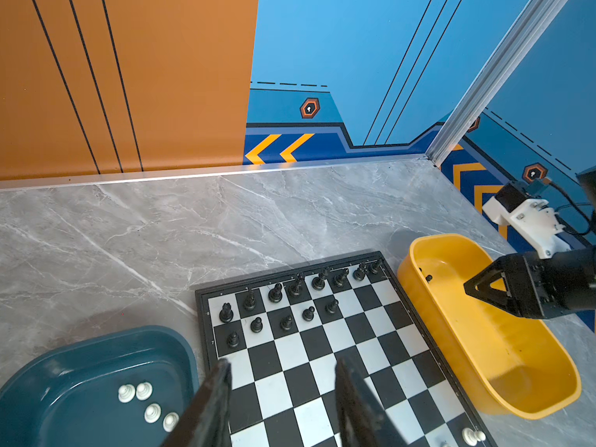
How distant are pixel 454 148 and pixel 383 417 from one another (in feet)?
2.844

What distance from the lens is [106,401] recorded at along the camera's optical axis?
10.56 inches

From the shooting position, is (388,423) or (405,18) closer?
(388,423)

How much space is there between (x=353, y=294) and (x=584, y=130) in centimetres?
56.9

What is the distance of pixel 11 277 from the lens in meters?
0.318

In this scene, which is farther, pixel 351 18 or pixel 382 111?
pixel 382 111

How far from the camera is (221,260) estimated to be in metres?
0.409

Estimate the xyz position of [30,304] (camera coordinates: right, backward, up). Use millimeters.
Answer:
(-331, -305, -94)

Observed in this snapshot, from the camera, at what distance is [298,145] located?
2.014 ft

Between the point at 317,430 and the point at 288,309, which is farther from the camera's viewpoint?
the point at 288,309

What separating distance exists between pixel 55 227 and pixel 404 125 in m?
0.762

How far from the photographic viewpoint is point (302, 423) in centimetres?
29.2

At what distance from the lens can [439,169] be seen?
823mm

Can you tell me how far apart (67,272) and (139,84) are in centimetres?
28.1

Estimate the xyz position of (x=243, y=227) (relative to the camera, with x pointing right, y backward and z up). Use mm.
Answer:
(-98, -459, -6)

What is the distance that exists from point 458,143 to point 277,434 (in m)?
0.804

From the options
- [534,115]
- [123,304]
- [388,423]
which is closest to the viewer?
[388,423]

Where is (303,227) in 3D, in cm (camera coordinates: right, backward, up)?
(0.8, -49.5, -0.7)

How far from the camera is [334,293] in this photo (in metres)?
0.402

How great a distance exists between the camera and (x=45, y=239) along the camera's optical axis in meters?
0.357

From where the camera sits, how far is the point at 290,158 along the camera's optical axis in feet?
2.074

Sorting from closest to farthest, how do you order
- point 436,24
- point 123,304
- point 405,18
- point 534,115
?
1. point 123,304
2. point 405,18
3. point 436,24
4. point 534,115

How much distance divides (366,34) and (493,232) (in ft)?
1.622
